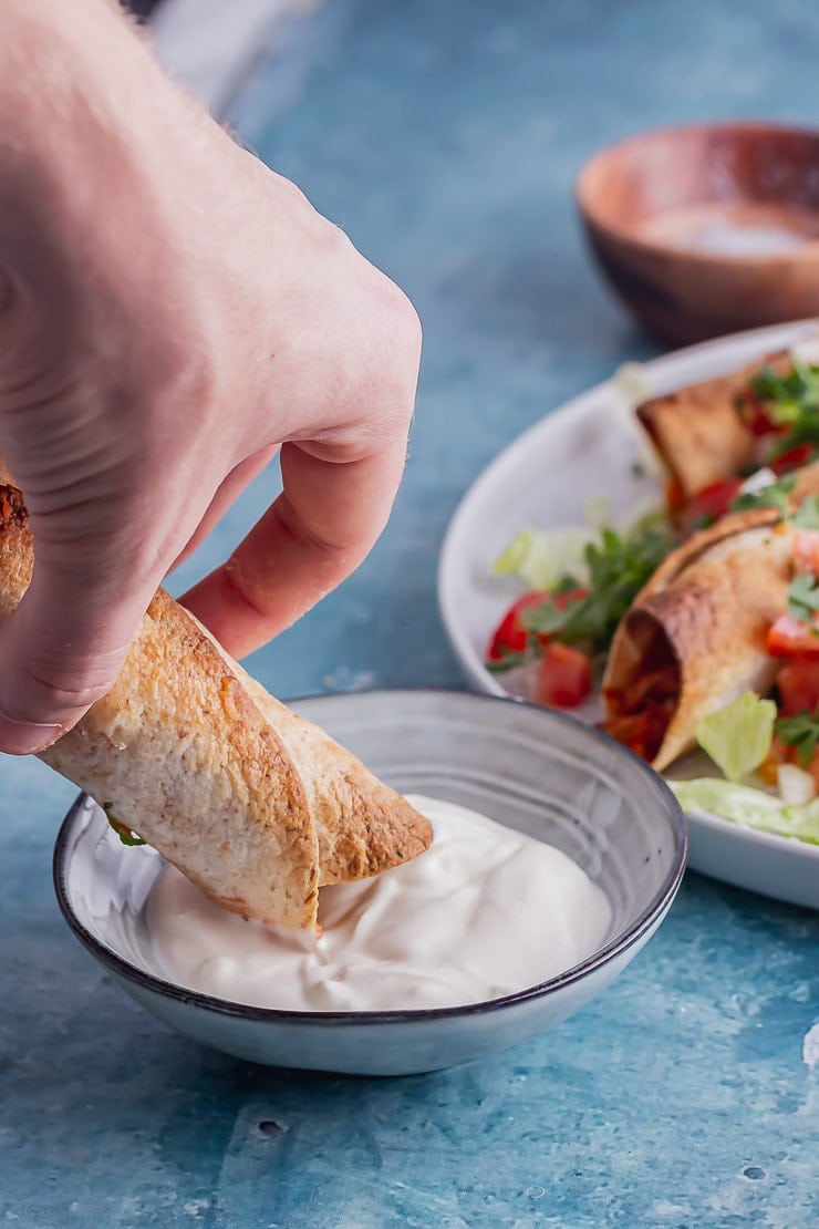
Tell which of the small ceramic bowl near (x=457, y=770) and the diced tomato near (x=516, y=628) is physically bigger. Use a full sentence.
Between the small ceramic bowl near (x=457, y=770) and the diced tomato near (x=516, y=628), the bigger item is the small ceramic bowl.
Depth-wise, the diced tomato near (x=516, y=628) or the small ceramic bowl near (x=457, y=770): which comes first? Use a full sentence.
Between the diced tomato near (x=516, y=628) and the small ceramic bowl near (x=457, y=770), the lens is nearest to the small ceramic bowl.
